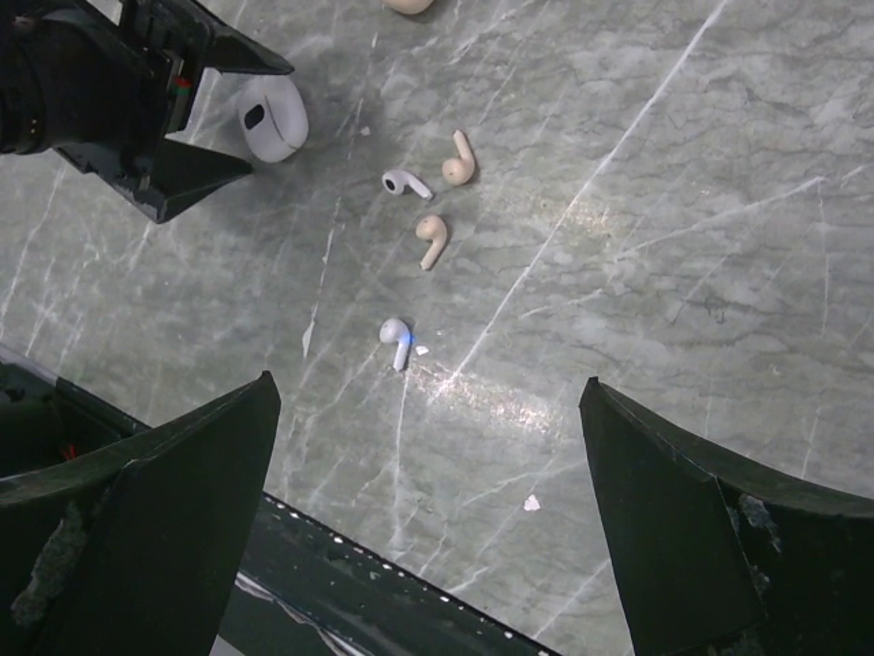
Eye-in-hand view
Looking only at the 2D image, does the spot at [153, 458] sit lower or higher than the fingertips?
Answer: Lower
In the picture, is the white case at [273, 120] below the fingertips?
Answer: No
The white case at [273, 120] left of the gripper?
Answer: Yes
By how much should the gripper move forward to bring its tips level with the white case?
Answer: Approx. 249 millimeters
